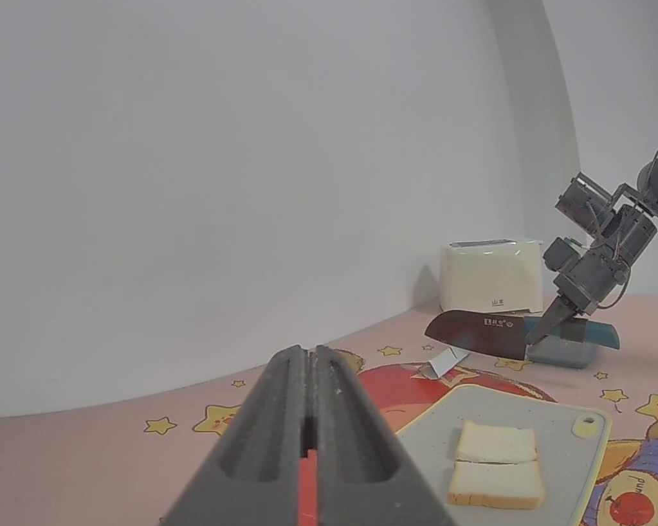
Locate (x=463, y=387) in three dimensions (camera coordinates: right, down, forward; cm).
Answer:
(17.8, 17.1, 43.9)

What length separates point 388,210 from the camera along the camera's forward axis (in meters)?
0.76

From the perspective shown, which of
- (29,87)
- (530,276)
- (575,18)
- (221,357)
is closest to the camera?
(29,87)

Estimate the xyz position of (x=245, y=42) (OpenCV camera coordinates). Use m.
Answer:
(-0.141, -0.371, 0.477)

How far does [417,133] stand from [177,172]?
0.65 metres

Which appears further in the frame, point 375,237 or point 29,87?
point 375,237

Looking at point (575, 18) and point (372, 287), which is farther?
point (575, 18)

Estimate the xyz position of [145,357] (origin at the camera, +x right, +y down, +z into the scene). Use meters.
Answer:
(-0.242, 0.138, 0.419)

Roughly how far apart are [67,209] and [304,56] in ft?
1.64

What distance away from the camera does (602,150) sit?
112.0 cm

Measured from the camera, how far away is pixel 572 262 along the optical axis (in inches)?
14.70

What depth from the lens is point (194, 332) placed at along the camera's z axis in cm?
46.7

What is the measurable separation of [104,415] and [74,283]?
0.547 feet

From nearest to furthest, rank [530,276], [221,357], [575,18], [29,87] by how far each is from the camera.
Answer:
1. [29,87]
2. [221,357]
3. [530,276]
4. [575,18]

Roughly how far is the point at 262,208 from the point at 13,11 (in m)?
0.47

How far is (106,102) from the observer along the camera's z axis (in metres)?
0.35

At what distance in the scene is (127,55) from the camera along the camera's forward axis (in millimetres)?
352

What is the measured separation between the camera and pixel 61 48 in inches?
11.42

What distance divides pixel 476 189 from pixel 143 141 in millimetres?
1046

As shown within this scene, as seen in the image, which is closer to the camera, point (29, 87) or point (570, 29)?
point (29, 87)

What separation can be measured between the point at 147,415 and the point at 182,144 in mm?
364

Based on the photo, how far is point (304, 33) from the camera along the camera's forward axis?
0.56m

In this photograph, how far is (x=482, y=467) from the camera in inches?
10.74
